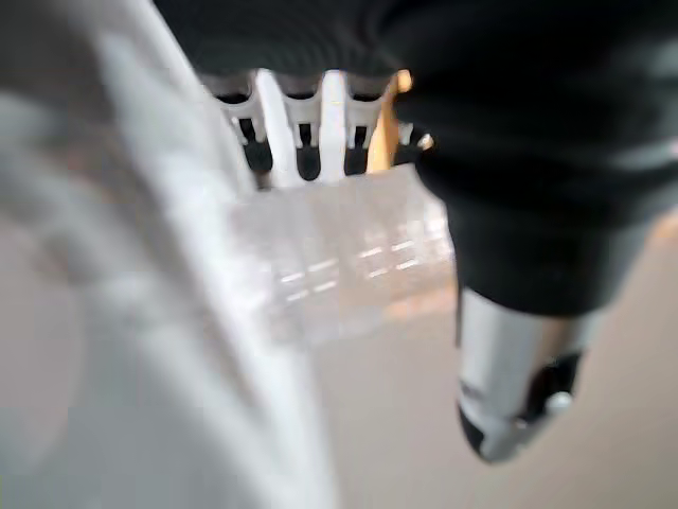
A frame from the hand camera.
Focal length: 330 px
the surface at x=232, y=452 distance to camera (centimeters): 20
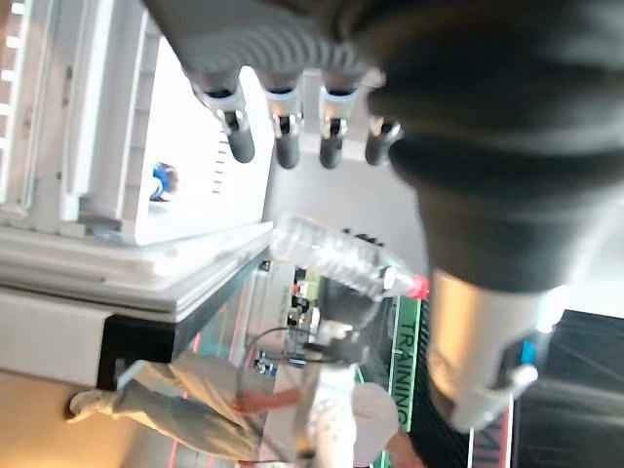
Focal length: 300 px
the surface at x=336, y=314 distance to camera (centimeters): 44
